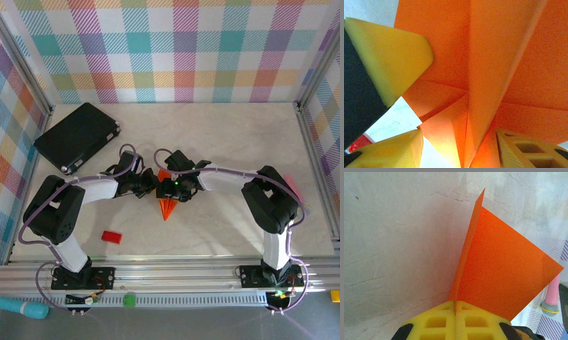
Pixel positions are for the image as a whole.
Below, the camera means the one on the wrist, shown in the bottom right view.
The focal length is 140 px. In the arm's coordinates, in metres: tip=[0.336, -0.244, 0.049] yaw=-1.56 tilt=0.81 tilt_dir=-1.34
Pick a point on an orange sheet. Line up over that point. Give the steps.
Orange sheet: pixel (501, 267)
Where the gripper would land: (429, 292)
Error right in the image ≈ 0.077 m
Error up in the image ≈ 0.006 m
Image right, in the arm's axes = (cos(yaw), sin(yaw)) = (cos(-1.56), sin(-1.56)) = (0.011, -1.000)
Image up, in the arm's axes = (-sin(yaw), cos(yaw)) = (1.000, 0.011)
Move = error right * image right + error up * image up = 0.077 * (0.011, -1.000) + 0.006 * (1.000, 0.011) = (0.007, -0.077) m
Goal = tip + move = (0.336, -0.244) + (0.007, -0.077) = (0.343, -0.321) m
Distance to move = sqrt(0.007^2 + (-0.077)^2) = 0.077 m
Lined up before the move (within 0.02 m)? 0.077 >= 0.02, so no
